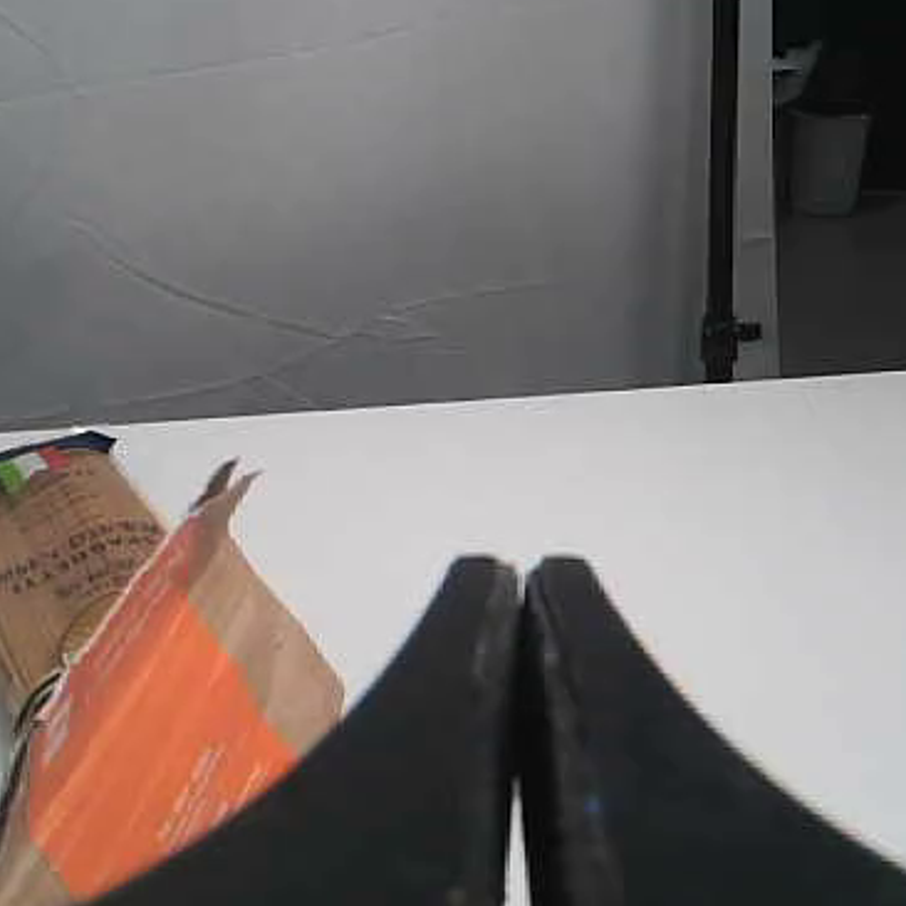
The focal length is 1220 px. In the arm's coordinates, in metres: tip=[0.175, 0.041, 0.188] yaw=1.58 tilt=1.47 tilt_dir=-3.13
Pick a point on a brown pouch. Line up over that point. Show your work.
Brown pouch: at (144, 748)
Going straight down, the gripper lands: below the picture
Error right in the picture ~ -0.066 m
Error up in the picture ~ 0.070 m
Picture right, in the arm's axes = (cos(yaw), sin(yaw)) = (cos(1.58), sin(1.58)) = (-0.009, 1.000)
Picture up, in the arm's axes = (-sin(yaw), cos(yaw)) = (-1.000, -0.009)
Move = error right * picture right + error up * picture up = -0.066 * (-0.009, 1.000) + 0.070 * (-1.000, -0.009) = (-0.069, -0.067) m
Goal = tip + move = (0.175, 0.041) + (-0.069, -0.067) = (0.106, -0.026) m
Length of the move = sqrt((-0.069)**2 + (-0.067)**2) = 0.096 m
Lined up to begin with (within 0.02 m)? 0.096 >= 0.02, so no
